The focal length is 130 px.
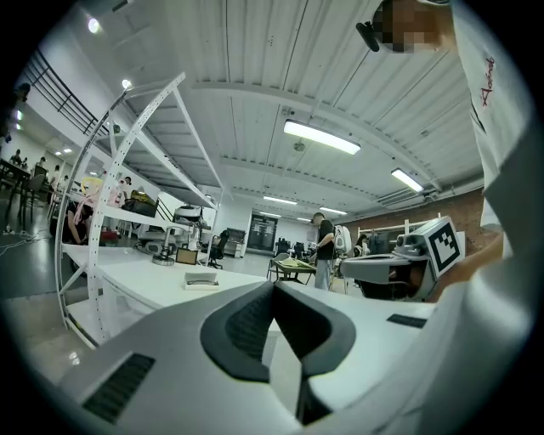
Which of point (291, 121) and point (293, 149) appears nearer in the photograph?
point (291, 121)

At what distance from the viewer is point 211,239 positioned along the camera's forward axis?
7.041 feet

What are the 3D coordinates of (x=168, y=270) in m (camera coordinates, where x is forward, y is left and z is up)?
(0.580, 0.572, -0.318)

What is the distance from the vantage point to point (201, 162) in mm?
1469

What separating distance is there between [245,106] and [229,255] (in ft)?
15.387

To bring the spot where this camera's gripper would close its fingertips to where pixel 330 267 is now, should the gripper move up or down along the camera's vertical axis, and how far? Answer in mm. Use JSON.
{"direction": "down", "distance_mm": 676}

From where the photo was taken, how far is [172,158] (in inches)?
54.96

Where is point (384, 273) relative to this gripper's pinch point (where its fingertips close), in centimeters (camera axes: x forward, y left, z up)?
(1.5, -14.1, -2.3)

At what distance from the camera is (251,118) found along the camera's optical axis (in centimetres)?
183.4

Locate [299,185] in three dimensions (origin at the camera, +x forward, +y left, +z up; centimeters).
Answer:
(395.7, -93.7, 92.1)

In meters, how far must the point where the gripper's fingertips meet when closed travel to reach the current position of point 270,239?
4.783

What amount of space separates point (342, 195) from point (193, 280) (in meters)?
4.618

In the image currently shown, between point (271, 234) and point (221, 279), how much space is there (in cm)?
419.9

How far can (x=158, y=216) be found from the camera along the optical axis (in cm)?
339.0

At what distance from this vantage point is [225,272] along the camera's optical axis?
2.752 ft

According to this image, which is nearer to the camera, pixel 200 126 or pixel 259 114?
pixel 259 114

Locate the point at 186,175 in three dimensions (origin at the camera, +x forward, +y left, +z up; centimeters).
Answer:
(190.0, 141.1, 66.3)

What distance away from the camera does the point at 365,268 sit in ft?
0.466

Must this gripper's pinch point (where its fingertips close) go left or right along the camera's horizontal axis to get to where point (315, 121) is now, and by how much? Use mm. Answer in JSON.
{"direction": "right", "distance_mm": 707}

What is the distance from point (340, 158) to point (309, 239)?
328.5cm

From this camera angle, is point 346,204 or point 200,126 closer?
point 200,126

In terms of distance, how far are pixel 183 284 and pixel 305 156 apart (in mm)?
2901

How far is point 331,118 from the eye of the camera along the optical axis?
1370 millimetres

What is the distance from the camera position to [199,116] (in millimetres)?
1780

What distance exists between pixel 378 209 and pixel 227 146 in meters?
5.500

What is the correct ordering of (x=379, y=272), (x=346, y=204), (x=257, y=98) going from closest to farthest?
(x=379, y=272) < (x=257, y=98) < (x=346, y=204)

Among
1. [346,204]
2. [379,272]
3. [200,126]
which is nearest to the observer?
[379,272]
